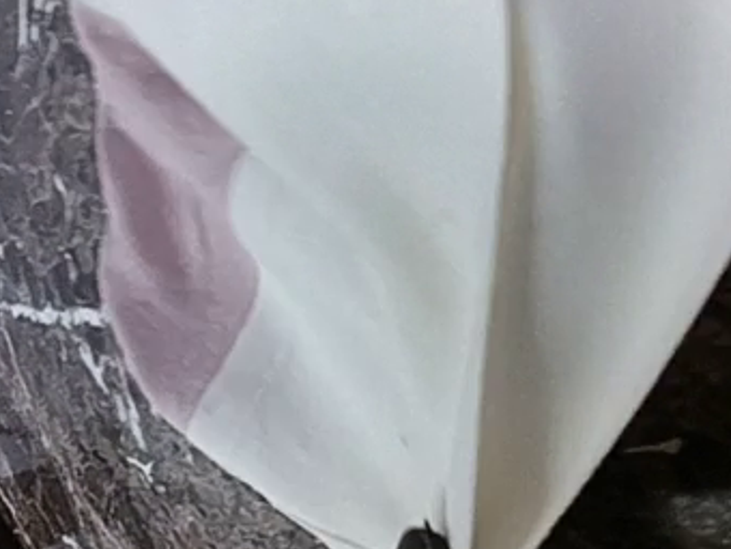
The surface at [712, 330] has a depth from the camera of 75 mm.
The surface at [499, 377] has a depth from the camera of 88 mm.
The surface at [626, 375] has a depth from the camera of 80 mm.
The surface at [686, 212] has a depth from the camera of 71 mm.
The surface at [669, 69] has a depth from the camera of 68 mm.
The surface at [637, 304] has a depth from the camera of 77 mm.
